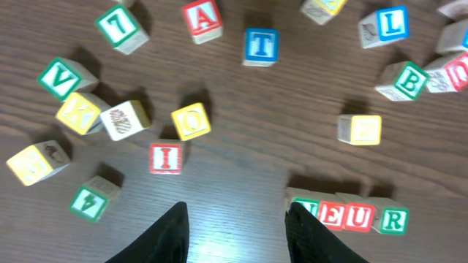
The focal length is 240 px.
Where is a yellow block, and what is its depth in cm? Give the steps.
Location: (30, 166)
Opposite edges: (19, 153), (40, 180)
Size in the image = sqrt((40 - 19)**2 + (180 - 153)**2) = 34 px
Physical size ~ 3.1 cm
Distance = focal length * physical size / size in the image = 240 * 3.1 / 34 = 21.9 cm
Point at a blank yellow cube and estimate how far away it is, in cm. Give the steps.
Location: (83, 106)
Opposite edges: (73, 129), (95, 96)
Size in the image = sqrt((95 - 73)**2 + (129 - 96)**2) = 40 px
Physical size ~ 3.8 cm
Distance = focal length * physical size / size in the image = 240 * 3.8 / 40 = 22.8 cm
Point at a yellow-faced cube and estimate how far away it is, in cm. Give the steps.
Location: (191, 120)
Opposite edges: (176, 127), (206, 116)
Size in the image = sqrt((206 - 176)**2 + (127 - 116)**2) = 32 px
Physical size ~ 3.1 cm
Distance = focal length * physical size / size in the image = 240 * 3.1 / 32 = 23.2 cm
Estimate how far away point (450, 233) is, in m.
0.29
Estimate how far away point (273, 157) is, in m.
0.27
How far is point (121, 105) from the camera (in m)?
0.22
